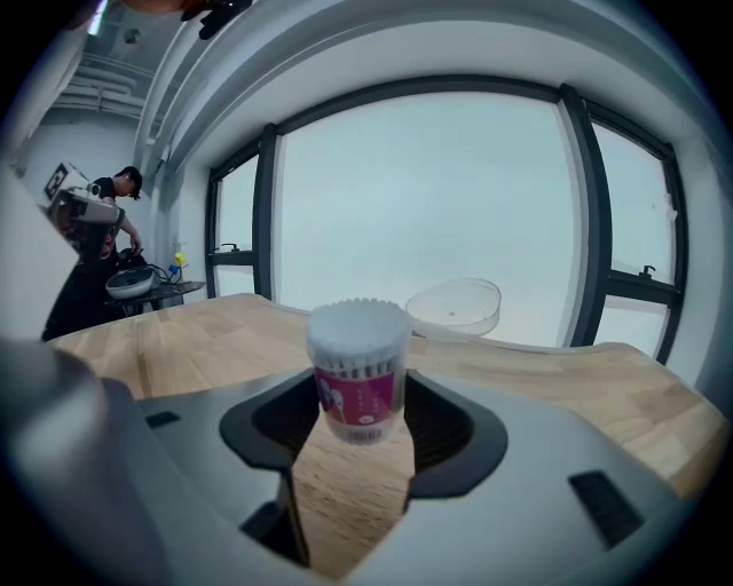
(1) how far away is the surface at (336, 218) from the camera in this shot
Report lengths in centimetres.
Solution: 81.7 centimetres
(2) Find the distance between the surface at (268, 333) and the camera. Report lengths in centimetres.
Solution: 32.8 centimetres
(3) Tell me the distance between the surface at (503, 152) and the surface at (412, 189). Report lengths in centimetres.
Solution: 43.1 centimetres
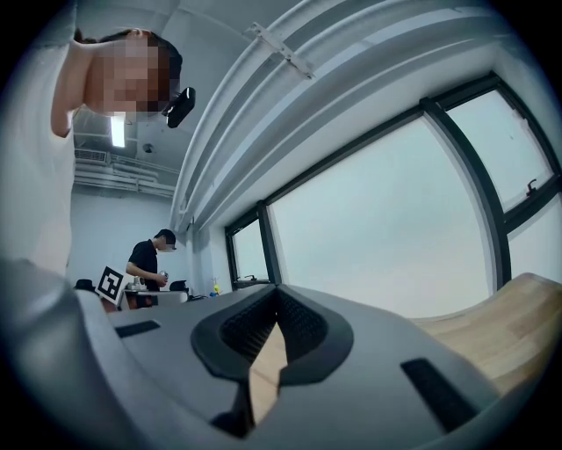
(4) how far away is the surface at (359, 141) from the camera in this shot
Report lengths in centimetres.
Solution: 76.7 centimetres
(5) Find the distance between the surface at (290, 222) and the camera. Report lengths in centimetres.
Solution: 125.3 centimetres
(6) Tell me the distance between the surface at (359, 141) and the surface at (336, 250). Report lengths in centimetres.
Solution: 81.1 centimetres
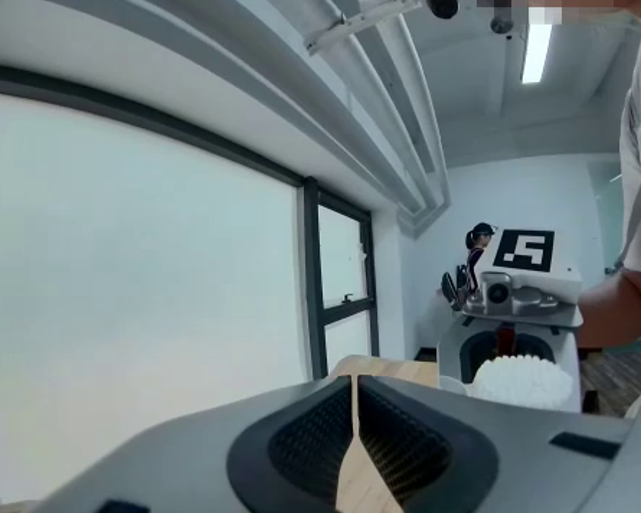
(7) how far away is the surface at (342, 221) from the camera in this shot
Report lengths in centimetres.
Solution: 179.3 centimetres
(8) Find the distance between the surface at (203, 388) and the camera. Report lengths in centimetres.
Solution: 77.4 centimetres
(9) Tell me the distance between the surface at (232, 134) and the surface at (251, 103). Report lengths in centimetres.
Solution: 23.4 centimetres
